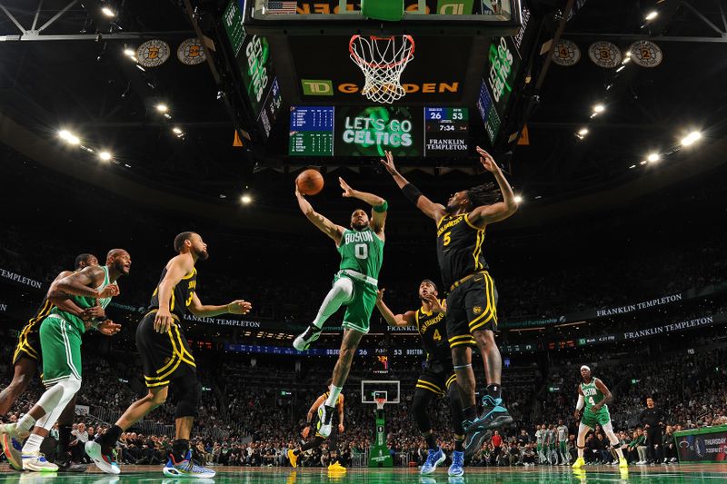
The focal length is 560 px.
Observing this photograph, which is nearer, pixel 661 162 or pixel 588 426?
pixel 588 426

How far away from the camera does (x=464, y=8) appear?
777 cm

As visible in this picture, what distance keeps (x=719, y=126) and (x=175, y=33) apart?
19.2 meters

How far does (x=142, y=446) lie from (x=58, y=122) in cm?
1205

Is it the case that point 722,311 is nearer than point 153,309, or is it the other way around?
point 153,309

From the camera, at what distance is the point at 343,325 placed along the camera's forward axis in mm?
5980

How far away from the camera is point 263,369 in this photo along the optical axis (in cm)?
3538

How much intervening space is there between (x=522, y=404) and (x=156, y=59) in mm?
26527

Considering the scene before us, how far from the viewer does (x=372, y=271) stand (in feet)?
20.3

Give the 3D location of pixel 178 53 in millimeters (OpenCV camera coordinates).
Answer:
(-4561, -4662, 13734)

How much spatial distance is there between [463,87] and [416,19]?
5622 millimetres

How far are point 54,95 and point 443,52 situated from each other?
15.0 meters

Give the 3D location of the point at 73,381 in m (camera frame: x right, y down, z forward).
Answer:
(-2.94, 1.42, 5.64)

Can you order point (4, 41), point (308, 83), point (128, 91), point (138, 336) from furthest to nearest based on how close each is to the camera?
point (128, 91) > point (4, 41) > point (308, 83) > point (138, 336)

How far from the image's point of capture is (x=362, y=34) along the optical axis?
6.55 m

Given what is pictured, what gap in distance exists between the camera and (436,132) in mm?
10766

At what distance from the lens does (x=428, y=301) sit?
24.7 ft

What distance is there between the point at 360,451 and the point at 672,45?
18.7 metres

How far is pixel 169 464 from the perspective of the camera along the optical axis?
17.3 ft

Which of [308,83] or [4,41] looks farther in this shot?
[4,41]

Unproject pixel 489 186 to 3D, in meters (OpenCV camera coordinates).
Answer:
(1.47, -0.65, 6.49)

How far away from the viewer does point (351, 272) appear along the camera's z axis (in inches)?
239

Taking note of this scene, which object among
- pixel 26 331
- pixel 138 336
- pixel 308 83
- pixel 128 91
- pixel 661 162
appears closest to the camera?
pixel 138 336
